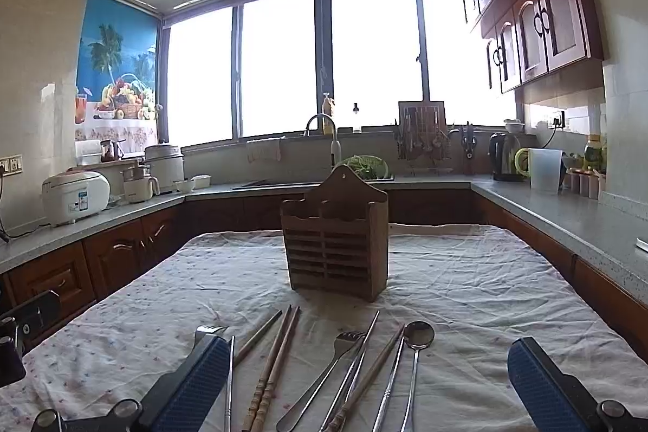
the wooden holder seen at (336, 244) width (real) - 16 cm
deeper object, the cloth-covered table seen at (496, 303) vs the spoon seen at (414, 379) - the cloth-covered table
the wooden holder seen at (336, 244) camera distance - 47 cm
